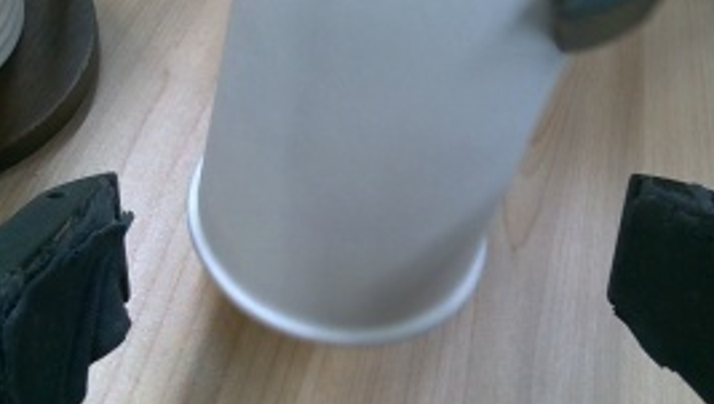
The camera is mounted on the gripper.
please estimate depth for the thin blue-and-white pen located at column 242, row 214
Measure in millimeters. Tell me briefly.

This image doesn't seem to have a thin blue-and-white pen in it.

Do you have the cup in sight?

Yes.

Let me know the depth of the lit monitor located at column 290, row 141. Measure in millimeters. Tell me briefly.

No lit monitor in view, so I can't say.

